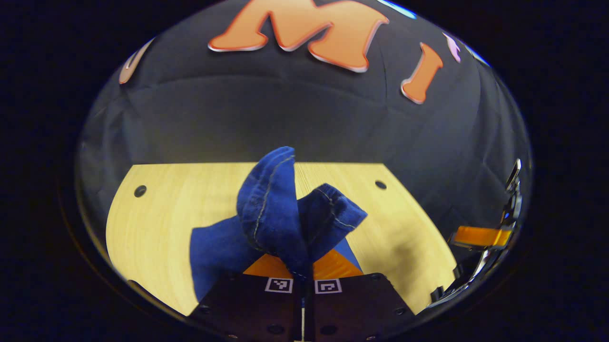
[INFO] camera range to the point at (299, 63) (centimetres): 23.1
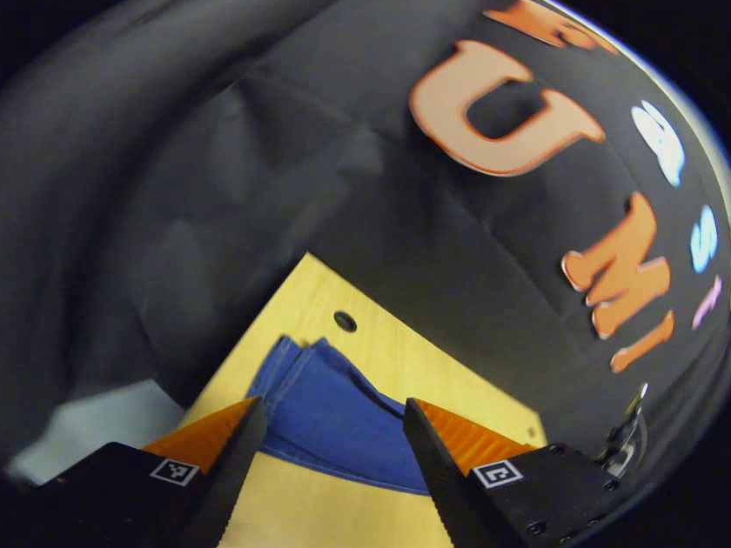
[INFO] camera range to the point at (520, 406) (centimetres): 80.1
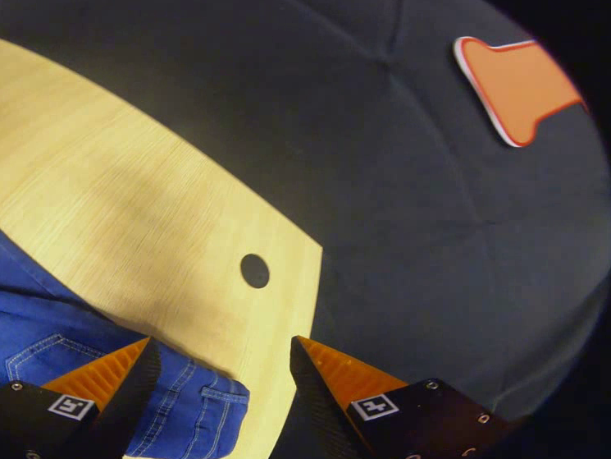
[INFO] camera range to the point at (242, 298) (centimetres): 33.9
